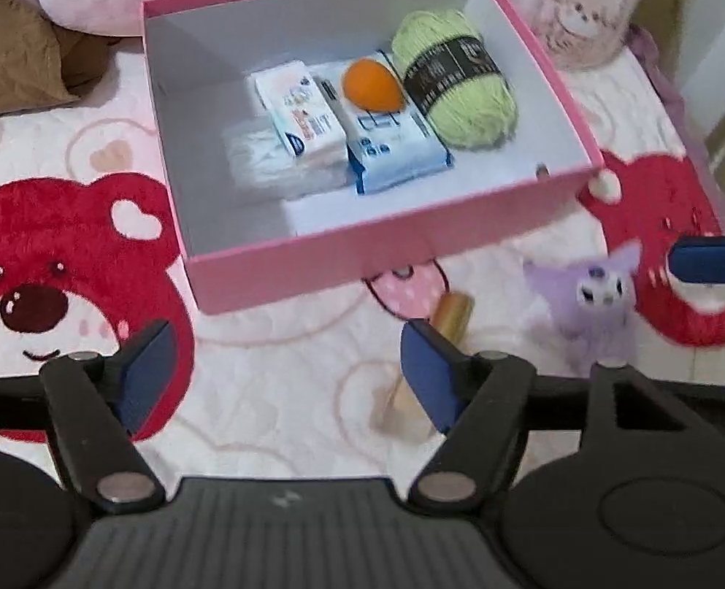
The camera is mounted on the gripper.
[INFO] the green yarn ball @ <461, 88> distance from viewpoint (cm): 39.9
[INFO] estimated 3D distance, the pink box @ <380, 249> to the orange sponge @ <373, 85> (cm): 14.5
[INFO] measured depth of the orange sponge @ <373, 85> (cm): 40.6
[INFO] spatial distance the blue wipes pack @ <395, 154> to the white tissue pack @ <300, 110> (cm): 8.5
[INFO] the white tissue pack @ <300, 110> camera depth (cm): 38.0
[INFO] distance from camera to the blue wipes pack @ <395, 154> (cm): 42.0
